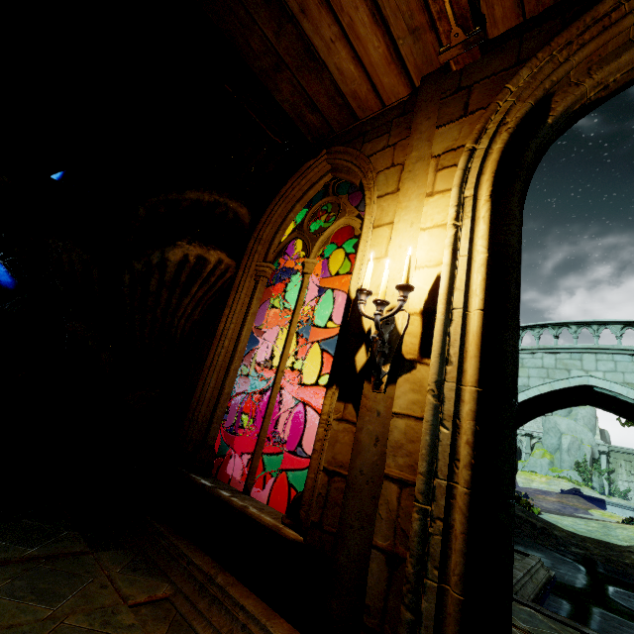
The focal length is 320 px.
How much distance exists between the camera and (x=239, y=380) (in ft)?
13.3

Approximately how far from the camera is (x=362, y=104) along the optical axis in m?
3.91

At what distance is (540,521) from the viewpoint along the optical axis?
10992 mm

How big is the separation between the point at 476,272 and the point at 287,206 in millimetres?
3208

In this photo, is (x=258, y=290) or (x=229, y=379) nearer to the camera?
(x=229, y=379)

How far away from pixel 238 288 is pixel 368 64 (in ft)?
9.91

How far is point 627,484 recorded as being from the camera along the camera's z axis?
1421 inches

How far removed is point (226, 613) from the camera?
7.20 feet

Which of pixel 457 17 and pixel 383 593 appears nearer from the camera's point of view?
pixel 383 593

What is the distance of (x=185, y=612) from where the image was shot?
224cm

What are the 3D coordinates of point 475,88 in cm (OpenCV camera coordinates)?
(144, -208, 288)

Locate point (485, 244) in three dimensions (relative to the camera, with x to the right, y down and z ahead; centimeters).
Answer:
(117, -51, 220)

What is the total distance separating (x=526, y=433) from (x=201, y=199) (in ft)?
172

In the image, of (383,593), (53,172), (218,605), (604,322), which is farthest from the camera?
(604,322)

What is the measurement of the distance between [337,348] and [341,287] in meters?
4.88

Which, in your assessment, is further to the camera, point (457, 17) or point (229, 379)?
point (229, 379)

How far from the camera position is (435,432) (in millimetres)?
1858

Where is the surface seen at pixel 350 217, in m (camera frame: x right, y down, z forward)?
(0.40, -1.20, 3.83)

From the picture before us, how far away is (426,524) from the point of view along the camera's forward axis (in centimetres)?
171

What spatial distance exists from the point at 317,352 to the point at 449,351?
537 centimetres

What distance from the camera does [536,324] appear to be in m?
14.5

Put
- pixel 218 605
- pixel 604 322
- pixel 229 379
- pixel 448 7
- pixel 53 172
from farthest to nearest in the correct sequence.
pixel 604 322 → pixel 53 172 → pixel 229 379 → pixel 448 7 → pixel 218 605

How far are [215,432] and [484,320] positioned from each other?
3170 millimetres
